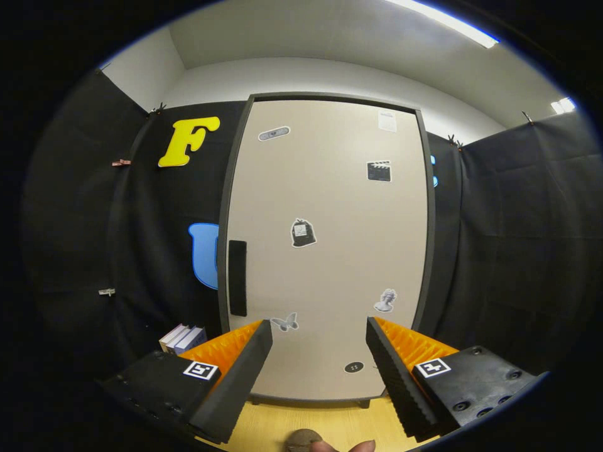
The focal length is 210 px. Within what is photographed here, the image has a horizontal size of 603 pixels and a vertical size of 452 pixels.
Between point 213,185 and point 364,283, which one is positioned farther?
point 213,185

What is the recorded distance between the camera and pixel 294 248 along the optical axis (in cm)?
32.4

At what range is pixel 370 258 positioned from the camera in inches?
12.53

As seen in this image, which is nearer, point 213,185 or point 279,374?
point 279,374

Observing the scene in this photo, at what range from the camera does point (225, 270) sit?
1.054ft

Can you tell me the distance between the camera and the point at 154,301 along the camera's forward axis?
65.7 cm

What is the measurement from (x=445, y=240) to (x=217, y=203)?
953 millimetres

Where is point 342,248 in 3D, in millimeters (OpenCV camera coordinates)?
(65, 41, 321)

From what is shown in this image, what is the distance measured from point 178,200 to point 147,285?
439 millimetres

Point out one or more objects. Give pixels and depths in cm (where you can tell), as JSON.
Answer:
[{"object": "black vertical handle", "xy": [237, 277], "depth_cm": 31.9}, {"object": "shoe cabinet", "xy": [333, 207]}]

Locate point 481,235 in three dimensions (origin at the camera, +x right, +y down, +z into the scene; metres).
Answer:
(0.766, 0.035, 0.634)

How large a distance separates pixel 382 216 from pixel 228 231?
25.7 centimetres

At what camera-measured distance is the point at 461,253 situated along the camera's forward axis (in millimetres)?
701

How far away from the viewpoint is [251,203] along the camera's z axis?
1.092ft

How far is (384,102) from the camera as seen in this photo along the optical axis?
0.329m

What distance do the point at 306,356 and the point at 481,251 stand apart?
84.0 centimetres

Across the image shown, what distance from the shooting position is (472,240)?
677 mm

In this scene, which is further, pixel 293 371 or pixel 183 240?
pixel 183 240
